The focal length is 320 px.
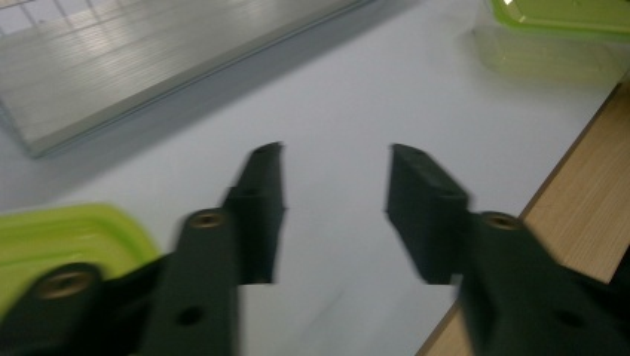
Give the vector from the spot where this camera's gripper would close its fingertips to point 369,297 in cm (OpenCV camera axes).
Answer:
(1.9, 6.1, 5.9)

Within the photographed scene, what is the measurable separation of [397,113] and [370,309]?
15.4 centimetres

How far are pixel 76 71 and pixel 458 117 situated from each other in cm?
30.3

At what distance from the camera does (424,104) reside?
0.26 m

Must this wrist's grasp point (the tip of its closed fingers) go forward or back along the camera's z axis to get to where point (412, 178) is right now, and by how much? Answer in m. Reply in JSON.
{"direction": "back", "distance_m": 0.018}

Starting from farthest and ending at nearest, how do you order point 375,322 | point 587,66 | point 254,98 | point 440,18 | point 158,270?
point 440,18 → point 587,66 → point 254,98 → point 375,322 → point 158,270

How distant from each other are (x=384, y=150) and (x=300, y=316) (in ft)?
0.42

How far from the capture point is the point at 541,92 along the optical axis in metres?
0.28

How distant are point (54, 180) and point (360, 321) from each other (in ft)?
0.69

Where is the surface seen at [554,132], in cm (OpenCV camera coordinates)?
(18.7, -3.6, 24.9)

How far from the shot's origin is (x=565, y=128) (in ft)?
0.83

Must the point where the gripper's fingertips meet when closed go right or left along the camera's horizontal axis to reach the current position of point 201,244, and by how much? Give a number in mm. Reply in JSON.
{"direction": "left", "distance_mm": 35}

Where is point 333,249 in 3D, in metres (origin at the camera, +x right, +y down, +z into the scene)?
(0.011, 0.041, 0.186)

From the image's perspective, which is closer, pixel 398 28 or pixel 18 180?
pixel 18 180

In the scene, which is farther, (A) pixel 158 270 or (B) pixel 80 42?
(B) pixel 80 42

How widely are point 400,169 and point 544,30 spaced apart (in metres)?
0.24

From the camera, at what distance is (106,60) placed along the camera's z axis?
26.1 centimetres

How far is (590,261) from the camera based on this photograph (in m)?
0.18

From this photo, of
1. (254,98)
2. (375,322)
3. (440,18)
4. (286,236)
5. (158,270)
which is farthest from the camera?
(440,18)

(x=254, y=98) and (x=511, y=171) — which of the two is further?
(x=254, y=98)

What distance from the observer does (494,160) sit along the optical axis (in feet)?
0.76

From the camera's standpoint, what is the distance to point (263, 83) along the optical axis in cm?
27.3

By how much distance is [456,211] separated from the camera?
0.260ft

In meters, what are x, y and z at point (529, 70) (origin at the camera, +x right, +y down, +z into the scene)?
(0.198, -0.100, 0.296)

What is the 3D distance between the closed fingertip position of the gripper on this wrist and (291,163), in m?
0.11

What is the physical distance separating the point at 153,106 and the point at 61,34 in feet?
0.41

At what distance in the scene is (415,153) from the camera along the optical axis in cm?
10.1
